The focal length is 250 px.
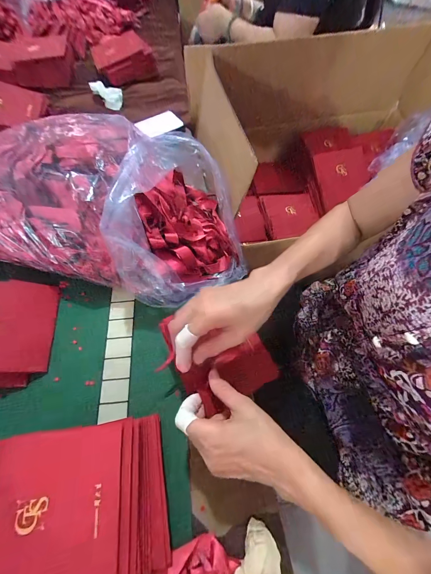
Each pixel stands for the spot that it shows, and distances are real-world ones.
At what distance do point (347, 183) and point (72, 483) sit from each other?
2.743ft

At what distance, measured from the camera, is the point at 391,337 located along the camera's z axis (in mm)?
263

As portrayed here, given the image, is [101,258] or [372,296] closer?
[372,296]

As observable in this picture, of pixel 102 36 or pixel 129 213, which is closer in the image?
pixel 129 213

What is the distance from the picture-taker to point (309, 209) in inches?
28.55

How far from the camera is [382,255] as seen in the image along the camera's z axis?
0.984ft

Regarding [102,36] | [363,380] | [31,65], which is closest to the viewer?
[363,380]

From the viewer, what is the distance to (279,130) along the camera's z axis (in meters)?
0.676

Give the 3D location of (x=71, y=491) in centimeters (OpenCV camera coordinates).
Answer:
(-14.5, 20.7, 25.4)

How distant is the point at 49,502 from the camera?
0.825ft

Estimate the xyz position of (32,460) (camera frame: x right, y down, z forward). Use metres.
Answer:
(-0.195, 0.185, 0.267)

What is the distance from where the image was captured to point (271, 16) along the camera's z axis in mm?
683

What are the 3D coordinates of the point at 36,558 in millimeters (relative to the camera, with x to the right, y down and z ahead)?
(-164, 249, 230)

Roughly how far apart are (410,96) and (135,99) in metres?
0.755

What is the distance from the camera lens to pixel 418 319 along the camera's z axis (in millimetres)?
222

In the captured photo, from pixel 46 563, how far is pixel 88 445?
9.1 cm

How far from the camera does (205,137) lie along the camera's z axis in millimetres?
558

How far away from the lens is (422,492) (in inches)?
13.05

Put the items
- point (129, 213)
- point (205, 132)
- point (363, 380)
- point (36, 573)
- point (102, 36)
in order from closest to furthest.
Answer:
point (36, 573) < point (363, 380) < point (129, 213) < point (205, 132) < point (102, 36)

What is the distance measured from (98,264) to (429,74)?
0.936m

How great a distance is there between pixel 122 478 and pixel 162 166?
405mm

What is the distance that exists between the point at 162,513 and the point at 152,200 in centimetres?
42.1

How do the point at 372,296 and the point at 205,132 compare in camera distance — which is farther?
the point at 205,132
